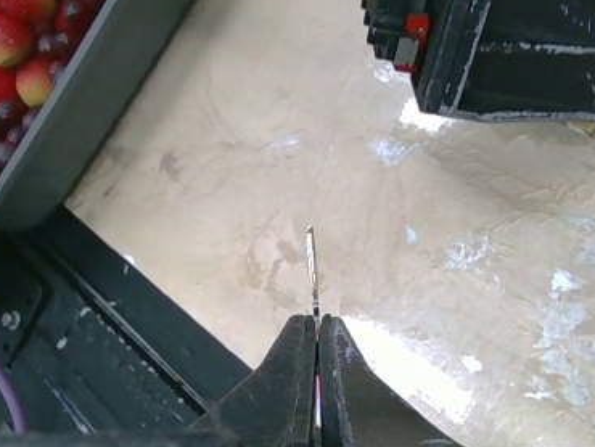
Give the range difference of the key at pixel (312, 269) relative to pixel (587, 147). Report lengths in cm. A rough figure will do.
6 cm
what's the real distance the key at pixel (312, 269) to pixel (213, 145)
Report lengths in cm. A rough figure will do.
12 cm
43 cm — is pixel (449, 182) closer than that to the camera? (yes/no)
yes
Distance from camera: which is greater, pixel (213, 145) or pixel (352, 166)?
pixel (213, 145)
